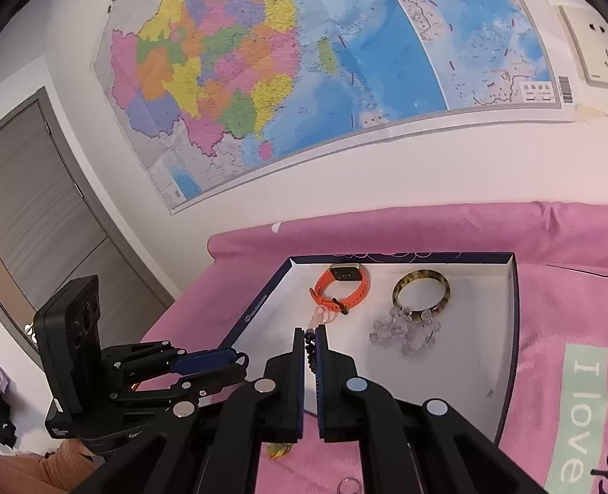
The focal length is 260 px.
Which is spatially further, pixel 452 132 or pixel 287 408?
pixel 452 132

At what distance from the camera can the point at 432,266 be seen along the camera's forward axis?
0.819ft

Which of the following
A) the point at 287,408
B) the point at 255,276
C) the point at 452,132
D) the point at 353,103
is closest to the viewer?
the point at 287,408

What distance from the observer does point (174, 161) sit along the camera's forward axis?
0.56m

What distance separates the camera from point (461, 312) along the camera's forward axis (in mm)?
203

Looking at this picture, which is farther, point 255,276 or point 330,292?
point 255,276

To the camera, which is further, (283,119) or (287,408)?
(283,119)

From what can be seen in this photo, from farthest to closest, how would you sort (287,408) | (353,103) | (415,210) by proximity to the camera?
(415,210) > (353,103) > (287,408)

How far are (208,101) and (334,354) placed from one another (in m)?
0.45

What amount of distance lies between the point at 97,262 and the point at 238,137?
1265 mm

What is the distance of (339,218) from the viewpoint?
0.39 metres

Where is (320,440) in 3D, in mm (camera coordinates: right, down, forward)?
(14, 159, 170)

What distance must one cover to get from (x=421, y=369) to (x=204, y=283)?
1.597ft

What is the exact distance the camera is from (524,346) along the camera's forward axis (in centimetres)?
14.3

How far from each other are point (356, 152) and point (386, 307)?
0.644ft

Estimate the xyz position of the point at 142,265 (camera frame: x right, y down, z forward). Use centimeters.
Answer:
(-93.6, 8.9, 129.5)

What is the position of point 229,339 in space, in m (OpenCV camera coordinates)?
(-0.093, 0.113, 0.296)

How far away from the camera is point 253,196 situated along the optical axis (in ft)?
1.60

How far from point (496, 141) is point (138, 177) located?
3.160 feet

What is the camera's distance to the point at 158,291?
136.0 centimetres

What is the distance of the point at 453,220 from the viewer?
0.895 ft

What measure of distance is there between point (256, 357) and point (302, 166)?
0.28 m

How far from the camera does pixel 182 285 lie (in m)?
1.31
